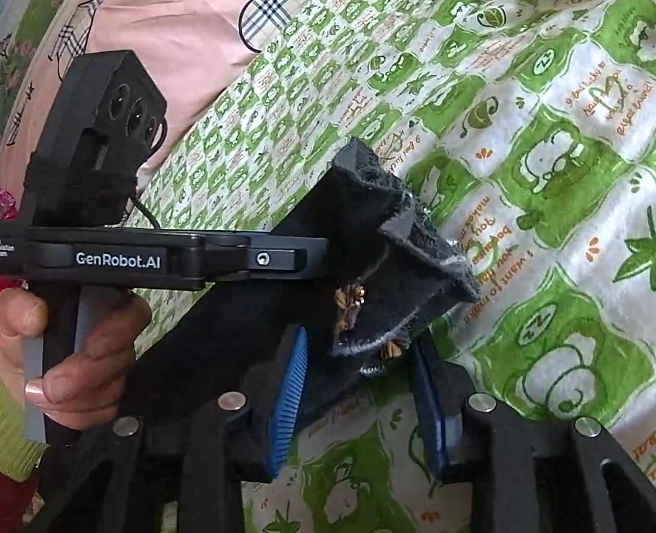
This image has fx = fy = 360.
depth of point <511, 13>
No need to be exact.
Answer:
Close to 7 inches.
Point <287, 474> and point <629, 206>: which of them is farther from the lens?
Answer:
Point <287, 474> is further away.
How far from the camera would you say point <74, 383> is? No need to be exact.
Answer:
Looks like 5 inches.
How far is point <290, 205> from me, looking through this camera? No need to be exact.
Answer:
Point <290, 205> sits about 10 inches away.
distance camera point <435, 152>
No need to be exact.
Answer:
Around 6 inches.
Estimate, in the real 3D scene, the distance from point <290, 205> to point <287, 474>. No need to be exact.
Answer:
Straight line: 7 inches.
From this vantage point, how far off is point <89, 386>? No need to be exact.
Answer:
Close to 6 inches.
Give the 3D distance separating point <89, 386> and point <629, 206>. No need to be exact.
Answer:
Around 9 inches.
